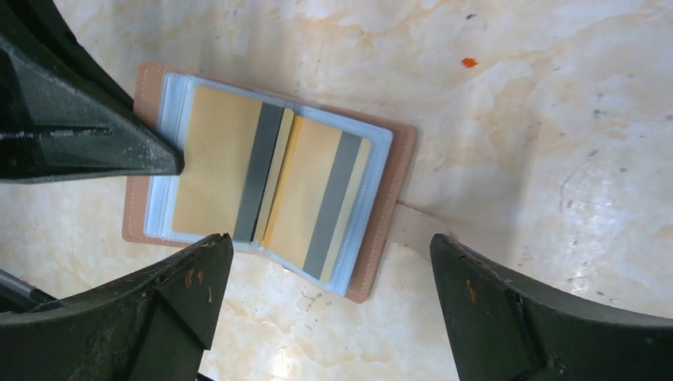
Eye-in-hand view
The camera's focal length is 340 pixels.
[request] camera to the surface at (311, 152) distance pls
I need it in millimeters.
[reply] 199 mm
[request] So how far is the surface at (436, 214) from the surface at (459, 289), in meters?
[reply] 0.071 m
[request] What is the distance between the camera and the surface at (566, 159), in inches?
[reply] 6.1 in
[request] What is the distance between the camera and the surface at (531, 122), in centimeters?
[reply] 16.0 cm
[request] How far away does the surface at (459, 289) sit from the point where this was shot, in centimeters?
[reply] 11.5 cm
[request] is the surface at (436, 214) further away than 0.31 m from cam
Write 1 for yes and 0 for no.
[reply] 0
